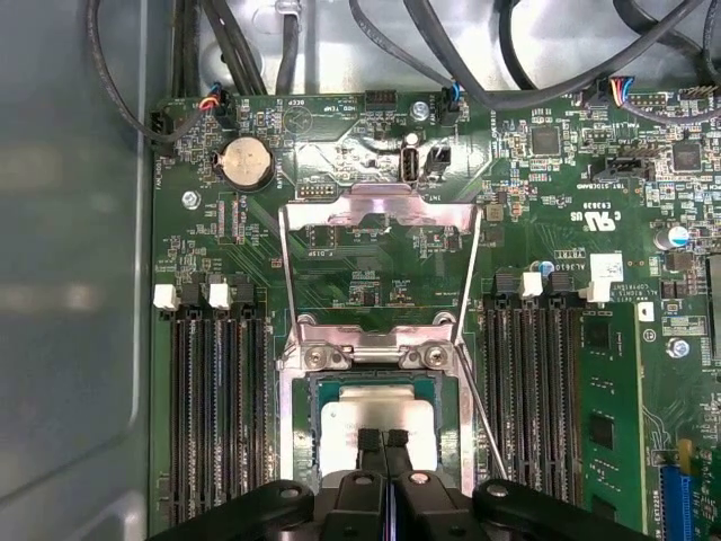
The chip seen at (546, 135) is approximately 12 millimetres in width.
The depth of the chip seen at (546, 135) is 184 millimetres.
